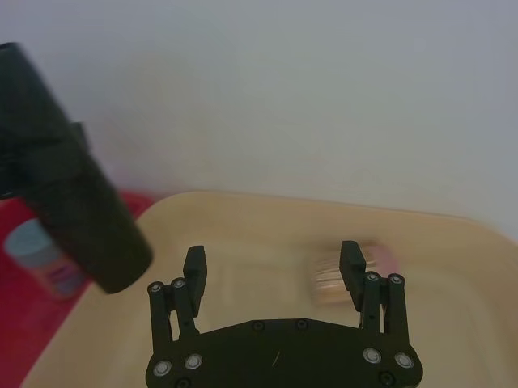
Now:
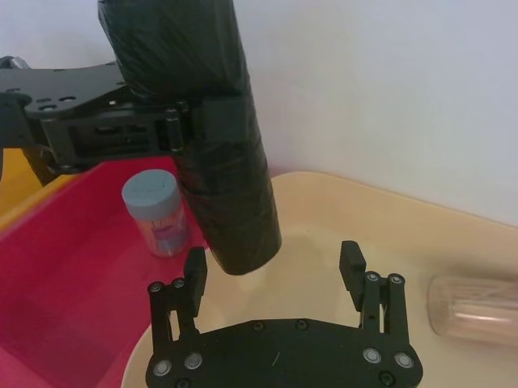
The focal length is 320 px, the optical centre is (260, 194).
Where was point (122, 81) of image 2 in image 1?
out of view
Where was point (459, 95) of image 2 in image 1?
[274, 112]
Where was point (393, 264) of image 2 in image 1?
[276, 256]
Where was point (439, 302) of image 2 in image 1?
[310, 278]
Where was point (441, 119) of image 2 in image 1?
[270, 131]
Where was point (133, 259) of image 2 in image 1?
[33, 310]
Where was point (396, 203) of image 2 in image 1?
[262, 204]
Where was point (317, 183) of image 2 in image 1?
[197, 200]
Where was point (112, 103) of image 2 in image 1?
out of view
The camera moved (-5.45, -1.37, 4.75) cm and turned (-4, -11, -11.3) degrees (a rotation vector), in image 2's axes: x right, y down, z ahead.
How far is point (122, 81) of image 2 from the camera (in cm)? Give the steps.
In image 1: out of view, so can't triangulate
Depth by eye ≈ 14.0 cm
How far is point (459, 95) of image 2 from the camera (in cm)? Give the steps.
In image 1: (274, 112)
Lens distortion: small
Corrected for the turn = (274, 112) rotated by (4, 11, 11.3) degrees = (357, 96)
Parallax in x = 357 - 459 = -102 px
Pixels from centre = 357 - 260 = 97 px
Depth = (focal length * move right - pixels from centre * move ahead) / parallax = (320 * (-5.45) - 97 * 4.75) / (-102) = (-1744 - 460.75) / (-102) = -2204.75 / (-102) = 21.6 cm
